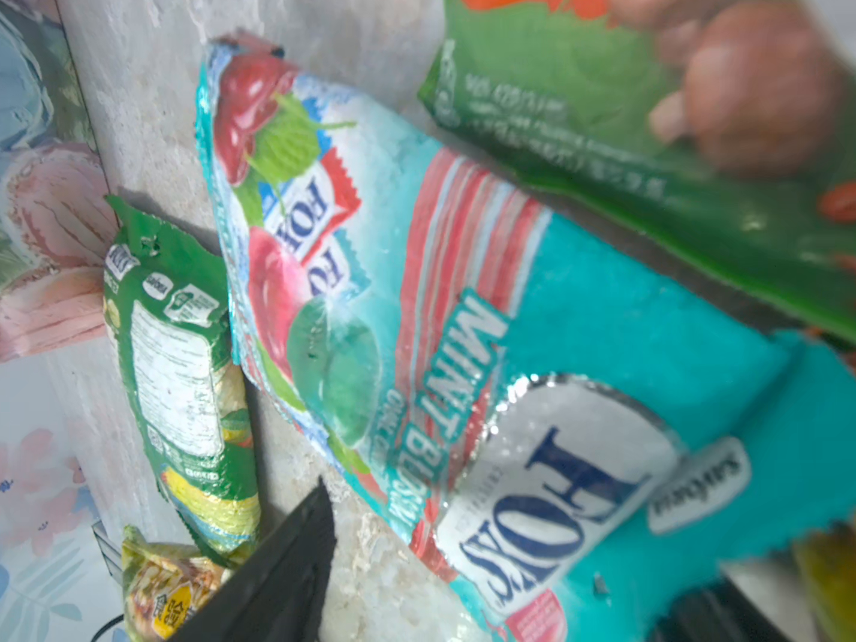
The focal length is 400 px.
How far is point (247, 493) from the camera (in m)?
0.198
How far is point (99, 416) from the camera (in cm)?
38.0
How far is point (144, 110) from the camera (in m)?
0.189
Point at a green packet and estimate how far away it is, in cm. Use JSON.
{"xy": [167, 293], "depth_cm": 17.3}
